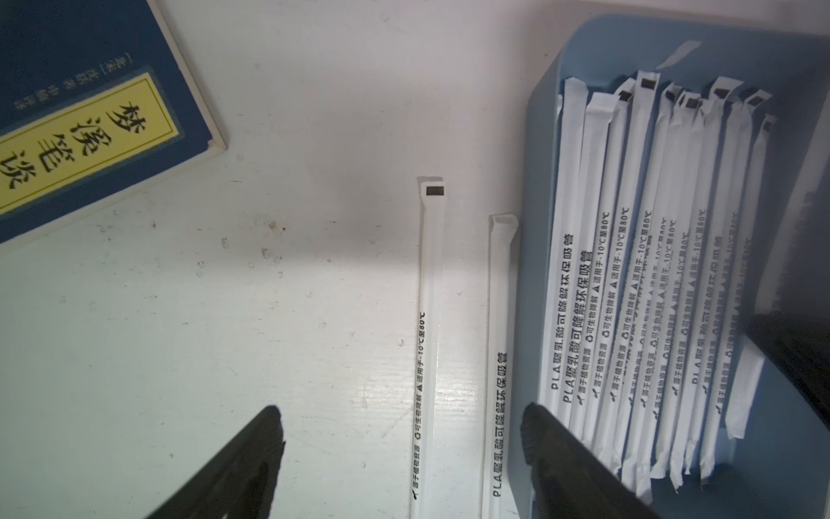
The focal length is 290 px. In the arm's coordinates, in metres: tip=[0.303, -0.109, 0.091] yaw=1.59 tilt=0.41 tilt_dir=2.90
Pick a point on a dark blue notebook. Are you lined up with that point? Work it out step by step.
Dark blue notebook: pixel (105, 117)
Spot straight below the gripper: (395, 335)
Offset right in the image ≈ -0.142 m
Offset up in the image ≈ 0.111 m
Image right, in the arm's axes = (cos(yaw), sin(yaw)) = (cos(1.59), sin(1.59)) = (-0.019, 1.000)
Image up, in the arm's axes = (-sin(yaw), cos(yaw)) = (-1.000, -0.019)
Move = offset right * image right + offset up * image up = -0.142 * (-0.019, 1.000) + 0.111 * (-1.000, -0.019) = (-0.108, -0.144) m
New position = tip + move = (0.303, -0.109) + (-0.108, -0.144) = (0.195, -0.253) m
Length of the move = sqrt((-0.108)^2 + (-0.144)^2) = 0.180 m
Lined up (within 0.02 m)? 0.180 >= 0.02, so no
